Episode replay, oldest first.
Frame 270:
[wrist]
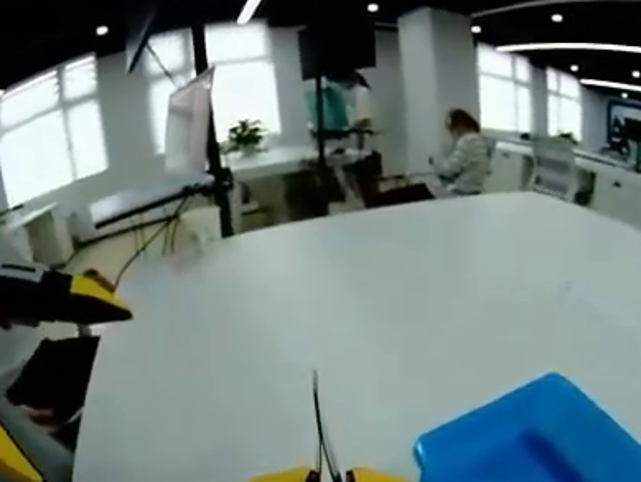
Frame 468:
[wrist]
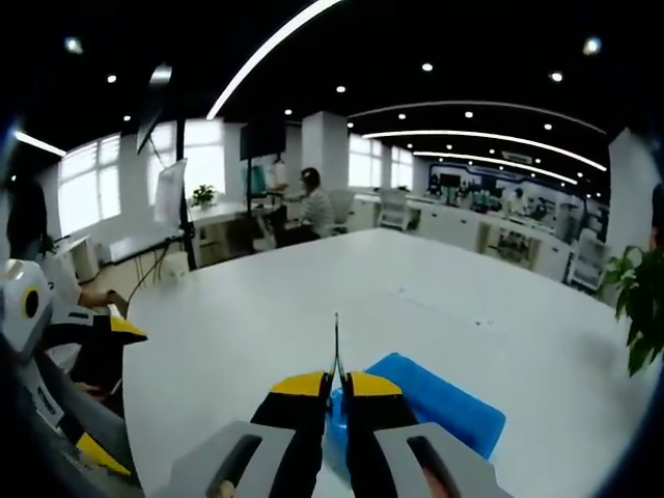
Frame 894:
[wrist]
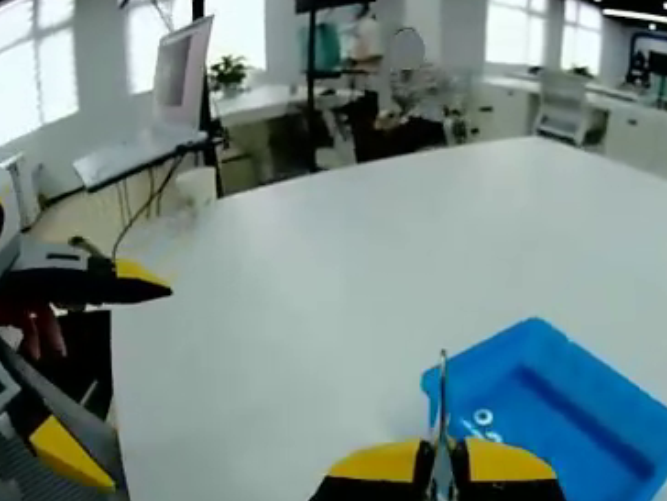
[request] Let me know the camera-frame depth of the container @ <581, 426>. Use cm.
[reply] 23 centimeters
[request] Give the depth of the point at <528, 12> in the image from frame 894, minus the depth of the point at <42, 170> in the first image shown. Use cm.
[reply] 106 centimeters
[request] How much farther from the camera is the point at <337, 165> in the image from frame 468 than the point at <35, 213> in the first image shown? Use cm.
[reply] 109 centimeters
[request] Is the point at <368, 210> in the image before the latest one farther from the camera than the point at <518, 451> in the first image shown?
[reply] Yes
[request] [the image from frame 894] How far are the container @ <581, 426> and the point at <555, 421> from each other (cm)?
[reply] 2 centimeters
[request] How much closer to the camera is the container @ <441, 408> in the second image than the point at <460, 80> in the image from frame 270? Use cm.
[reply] 351 centimeters
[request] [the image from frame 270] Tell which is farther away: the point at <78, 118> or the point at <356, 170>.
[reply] The point at <78, 118>
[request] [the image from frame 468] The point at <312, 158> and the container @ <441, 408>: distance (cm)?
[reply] 434 centimeters
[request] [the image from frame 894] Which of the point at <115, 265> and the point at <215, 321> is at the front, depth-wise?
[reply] The point at <115, 265>
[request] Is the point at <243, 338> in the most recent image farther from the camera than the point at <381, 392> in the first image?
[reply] Yes
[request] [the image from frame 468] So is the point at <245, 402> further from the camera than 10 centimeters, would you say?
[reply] Yes
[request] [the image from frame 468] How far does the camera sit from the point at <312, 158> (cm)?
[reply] 387 centimeters
